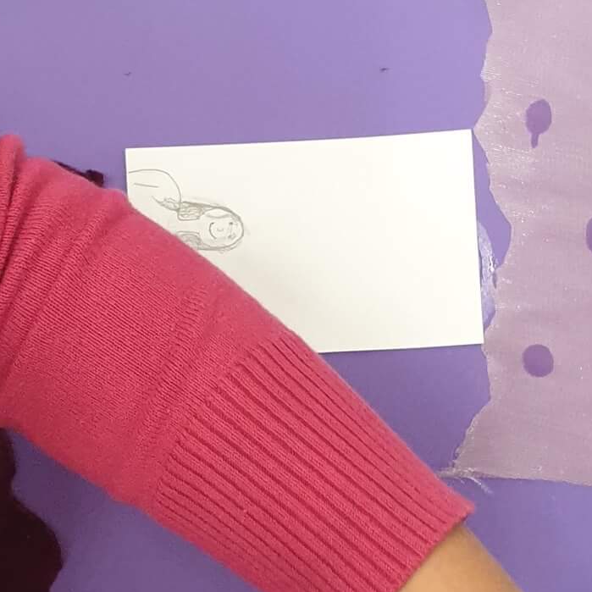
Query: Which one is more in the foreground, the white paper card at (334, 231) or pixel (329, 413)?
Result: That would be pixel (329, 413).
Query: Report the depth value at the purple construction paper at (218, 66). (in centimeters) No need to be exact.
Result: About 50 centimeters.
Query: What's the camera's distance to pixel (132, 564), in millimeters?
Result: Around 488 millimeters.
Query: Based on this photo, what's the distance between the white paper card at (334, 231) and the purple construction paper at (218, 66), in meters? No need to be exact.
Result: They're about 0.06 meters apart.
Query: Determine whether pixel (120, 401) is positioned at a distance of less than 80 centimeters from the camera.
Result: Yes.
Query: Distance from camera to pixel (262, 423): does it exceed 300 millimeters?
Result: Yes.
